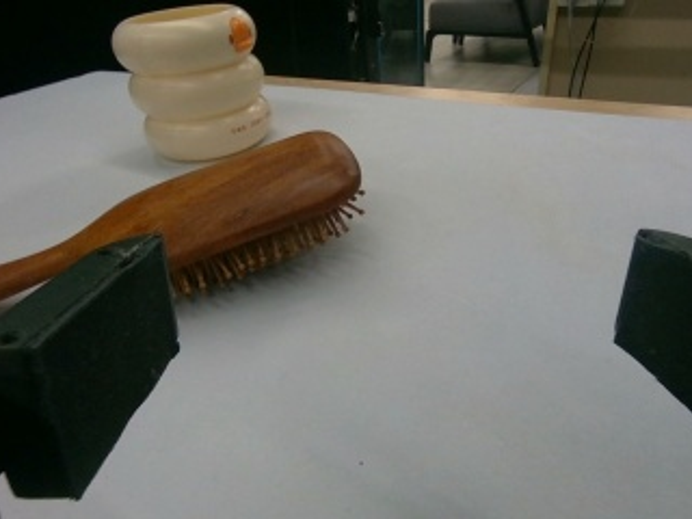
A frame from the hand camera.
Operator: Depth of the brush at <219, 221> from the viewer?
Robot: Roughly 203 millimeters from the viewpoint.
